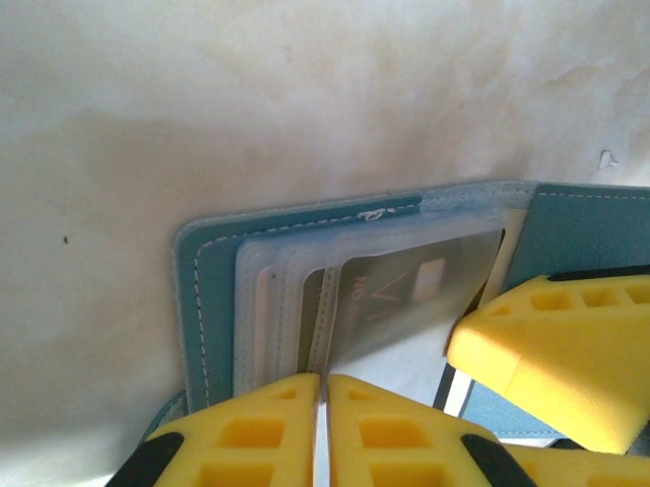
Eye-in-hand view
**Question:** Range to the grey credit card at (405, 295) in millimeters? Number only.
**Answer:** 104

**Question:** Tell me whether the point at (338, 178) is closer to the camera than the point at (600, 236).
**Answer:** Yes

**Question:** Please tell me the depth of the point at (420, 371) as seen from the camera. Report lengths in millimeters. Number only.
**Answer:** 125

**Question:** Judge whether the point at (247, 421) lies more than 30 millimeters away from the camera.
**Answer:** Yes

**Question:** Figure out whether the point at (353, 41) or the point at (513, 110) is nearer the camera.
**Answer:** point at (353, 41)

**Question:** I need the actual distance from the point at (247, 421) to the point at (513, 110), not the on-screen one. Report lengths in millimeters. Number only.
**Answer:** 101

